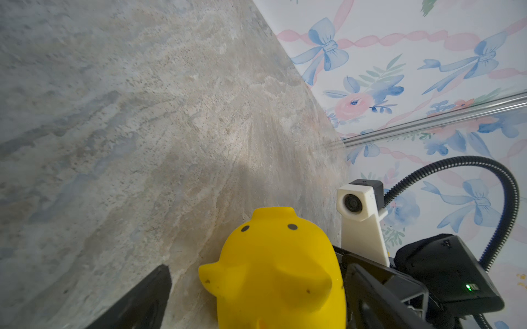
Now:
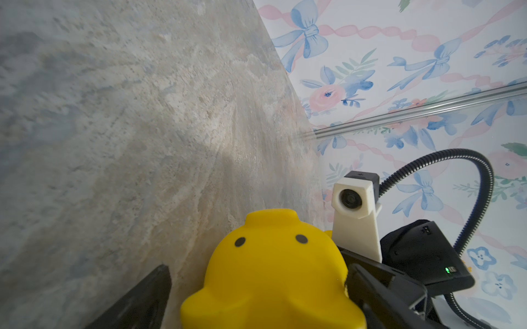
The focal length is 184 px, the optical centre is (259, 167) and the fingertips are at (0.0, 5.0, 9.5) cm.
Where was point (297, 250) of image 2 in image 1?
[287, 234]
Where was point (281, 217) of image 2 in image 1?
[280, 212]
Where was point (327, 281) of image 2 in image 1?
[310, 257]
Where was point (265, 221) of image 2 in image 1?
[266, 214]
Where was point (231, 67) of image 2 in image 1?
[248, 91]
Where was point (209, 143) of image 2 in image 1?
[227, 154]
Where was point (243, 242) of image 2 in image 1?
[247, 228]
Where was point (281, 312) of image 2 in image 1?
[270, 278]
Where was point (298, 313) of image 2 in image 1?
[280, 275]
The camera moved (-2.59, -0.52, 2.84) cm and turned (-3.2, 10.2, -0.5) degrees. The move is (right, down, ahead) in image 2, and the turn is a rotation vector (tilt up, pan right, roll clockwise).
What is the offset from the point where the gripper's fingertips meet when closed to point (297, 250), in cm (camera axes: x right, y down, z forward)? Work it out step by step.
In image 1: (287, 234)
Lens distortion: small
With the camera's turn undone = (287, 234) rotated by (3.2, -10.2, 0.5) degrees = (253, 222)
Disparity in x = 253 - 297 = -44 px
Pixels from centre = 253 - 259 = -6 px
Depth = (focal length · move right - pixels from centre · move ahead) / disparity = (184 · (-2.59) - (-6) · 2.84) / (-44) = (-476.56 - (-17.04)) / (-44) = -459.52 / (-44) = 10.4 cm
Right of the camera ≈ 2.2 cm
Down from the camera ≈ 4.4 cm
From the fingertips = (right, down, depth) - fingertips = (2.2, 4.4, 10.4) - (0.0, 5.0, 9.5) = (2.2, -0.6, 0.9) cm
Would the fingertips close on that exact spot? maybe
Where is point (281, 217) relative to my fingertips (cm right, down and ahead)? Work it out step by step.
In image 1: (280, 212)
Lens distortion: small
With the camera's turn undone = (280, 212) rotated by (3.2, -10.2, 0.5) degrees = (247, 201)
Disparity in x = 247 - 281 = -34 px
Pixels from centre = 247 - 259 = -12 px
Depth = (focal length · move right - pixels from centre · move ahead) / disparity = (184 · (-2.59) - (-12) · 2.84) / (-34) = (-476.56 - (-34.08)) / (-34) = -442.48 / (-34) = 13.0 cm
Right of the camera ≈ 1.6 cm
Down from the camera ≈ 3.3 cm
From the fingertips = (right, down, depth) - fingertips = (1.6, 3.3, 13.0) - (0.0, 5.0, 9.5) = (1.6, -1.7, 3.5) cm
Would the fingertips close on that exact spot? no
